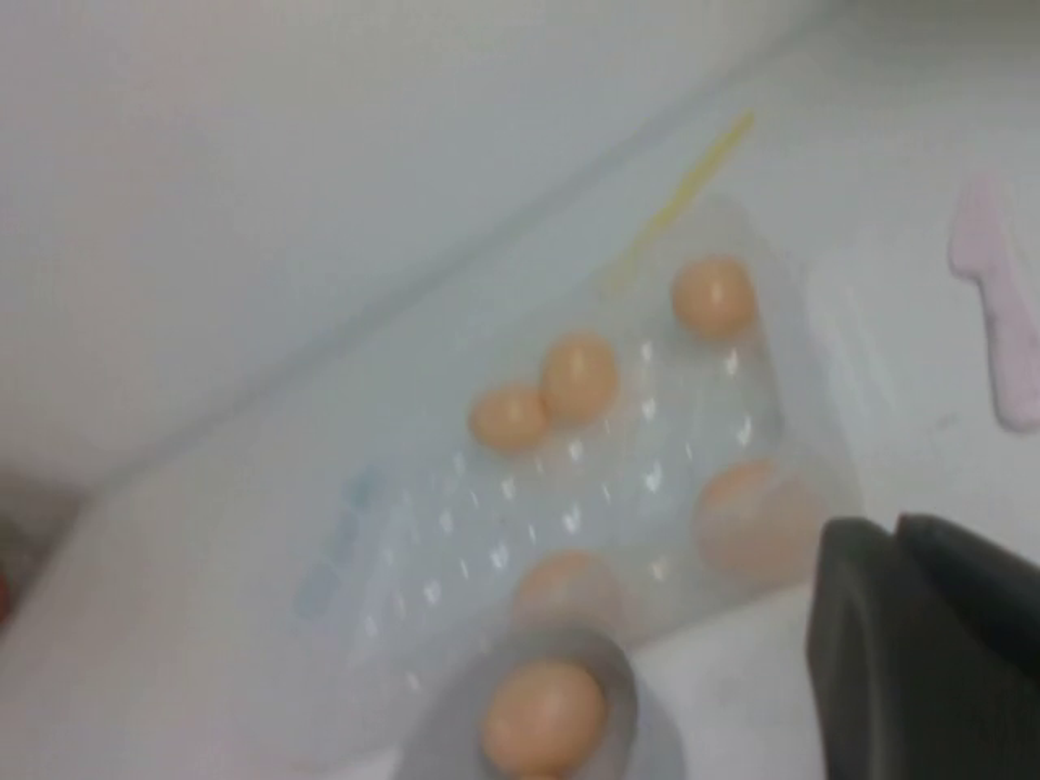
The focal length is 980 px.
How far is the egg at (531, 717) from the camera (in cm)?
39.2
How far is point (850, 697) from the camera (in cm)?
10.4
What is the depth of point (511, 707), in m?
0.386
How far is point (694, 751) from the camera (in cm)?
37.0
